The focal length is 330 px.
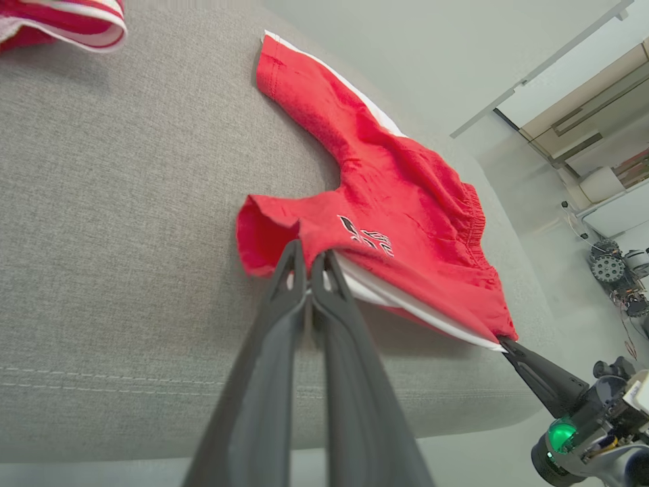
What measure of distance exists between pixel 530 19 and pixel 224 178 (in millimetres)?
857

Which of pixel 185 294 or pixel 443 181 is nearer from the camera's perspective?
pixel 185 294

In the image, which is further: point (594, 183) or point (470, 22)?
point (594, 183)

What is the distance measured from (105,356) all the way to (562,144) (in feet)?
14.056

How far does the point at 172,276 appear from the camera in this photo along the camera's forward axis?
18.0 cm

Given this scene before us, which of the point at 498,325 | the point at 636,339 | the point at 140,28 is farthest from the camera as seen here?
the point at 636,339

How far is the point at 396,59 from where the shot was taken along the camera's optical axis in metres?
0.777

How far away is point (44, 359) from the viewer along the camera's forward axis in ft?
0.462

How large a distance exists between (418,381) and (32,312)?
0.282 meters

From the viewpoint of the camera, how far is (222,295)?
0.196m

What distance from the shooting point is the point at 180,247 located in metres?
0.185

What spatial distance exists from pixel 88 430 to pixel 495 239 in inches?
20.30

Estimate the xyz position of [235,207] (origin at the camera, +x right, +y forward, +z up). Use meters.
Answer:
(-0.059, 0.215, 0.024)

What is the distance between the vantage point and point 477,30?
737mm

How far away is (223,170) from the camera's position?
218 millimetres

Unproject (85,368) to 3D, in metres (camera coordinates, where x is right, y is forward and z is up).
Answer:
(-0.117, 0.151, -0.062)

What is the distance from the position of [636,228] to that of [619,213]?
0.289m

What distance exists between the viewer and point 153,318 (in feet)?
0.561

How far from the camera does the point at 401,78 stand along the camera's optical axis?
0.821m

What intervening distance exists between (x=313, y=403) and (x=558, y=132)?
4.081 metres

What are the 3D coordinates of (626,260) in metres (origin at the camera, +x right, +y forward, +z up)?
(2.064, 2.350, -0.113)

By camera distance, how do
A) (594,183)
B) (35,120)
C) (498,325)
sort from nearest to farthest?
1. (35,120)
2. (498,325)
3. (594,183)

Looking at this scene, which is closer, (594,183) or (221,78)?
(221,78)
